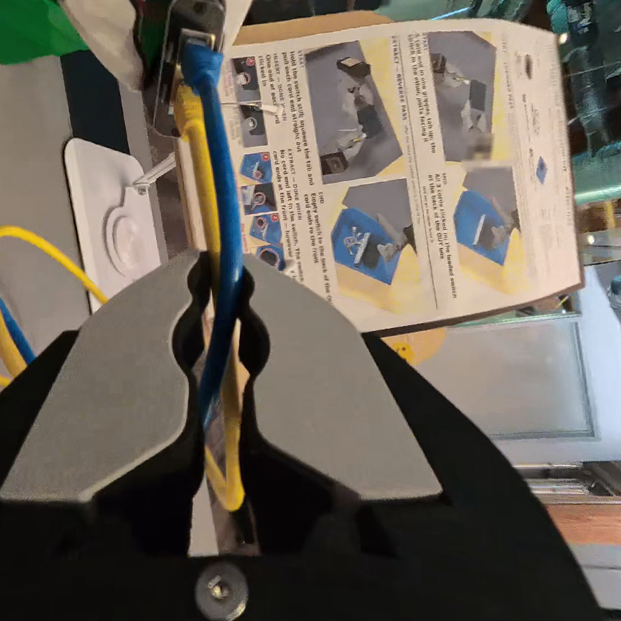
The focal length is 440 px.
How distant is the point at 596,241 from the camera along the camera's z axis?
11.603 feet

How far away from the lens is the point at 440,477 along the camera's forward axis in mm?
73

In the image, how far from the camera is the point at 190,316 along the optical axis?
0.10m

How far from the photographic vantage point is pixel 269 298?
107mm

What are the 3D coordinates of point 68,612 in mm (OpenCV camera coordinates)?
(-27, 33, 46)

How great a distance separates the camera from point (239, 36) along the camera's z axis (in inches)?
15.29

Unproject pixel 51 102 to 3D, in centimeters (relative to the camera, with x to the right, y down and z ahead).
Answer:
(-26.3, -20.8, 38.9)

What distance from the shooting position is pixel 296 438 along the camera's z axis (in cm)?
7.5

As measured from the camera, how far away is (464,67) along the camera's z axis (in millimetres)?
452

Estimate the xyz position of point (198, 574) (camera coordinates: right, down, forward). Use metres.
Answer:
(-0.014, 0.031, 0.052)

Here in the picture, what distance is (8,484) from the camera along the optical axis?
2.35 inches

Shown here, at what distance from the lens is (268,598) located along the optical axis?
0.05 metres
